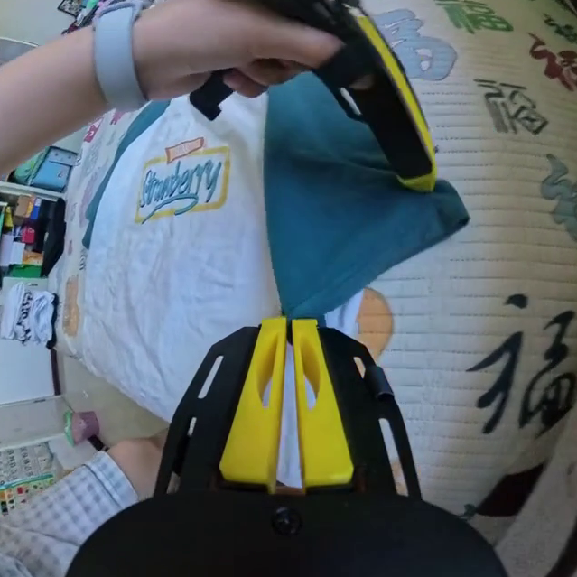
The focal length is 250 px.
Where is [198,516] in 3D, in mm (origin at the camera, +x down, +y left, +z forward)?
(48, 20, 38)

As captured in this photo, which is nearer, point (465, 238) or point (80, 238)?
point (465, 238)

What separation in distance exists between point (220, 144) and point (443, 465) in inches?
18.65

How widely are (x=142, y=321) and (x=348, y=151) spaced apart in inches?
15.37

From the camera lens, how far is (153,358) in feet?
1.204

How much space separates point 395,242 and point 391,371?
11.4cm

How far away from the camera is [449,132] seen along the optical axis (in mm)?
199

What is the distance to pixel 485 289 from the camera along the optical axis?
0.580 feet

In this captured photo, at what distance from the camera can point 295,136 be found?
0.273m

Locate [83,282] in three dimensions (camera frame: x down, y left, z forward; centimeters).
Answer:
(-3.8, 58.2, 59.3)

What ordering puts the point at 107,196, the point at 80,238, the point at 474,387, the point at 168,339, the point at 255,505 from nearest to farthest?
the point at 255,505, the point at 474,387, the point at 168,339, the point at 107,196, the point at 80,238

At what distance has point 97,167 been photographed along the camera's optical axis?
2.107ft

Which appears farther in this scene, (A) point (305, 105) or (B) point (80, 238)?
(B) point (80, 238)

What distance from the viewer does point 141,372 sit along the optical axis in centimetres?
39.2

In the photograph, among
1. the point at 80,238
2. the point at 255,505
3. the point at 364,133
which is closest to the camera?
the point at 255,505

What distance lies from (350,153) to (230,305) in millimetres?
212

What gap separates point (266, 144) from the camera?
288 millimetres

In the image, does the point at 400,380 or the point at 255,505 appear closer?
the point at 255,505

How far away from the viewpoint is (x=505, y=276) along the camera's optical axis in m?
0.169

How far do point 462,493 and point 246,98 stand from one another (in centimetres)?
55.9

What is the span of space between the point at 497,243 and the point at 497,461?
200 millimetres

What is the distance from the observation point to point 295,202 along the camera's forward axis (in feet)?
0.830

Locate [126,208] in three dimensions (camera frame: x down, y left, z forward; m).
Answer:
(-0.168, 0.318, 0.440)
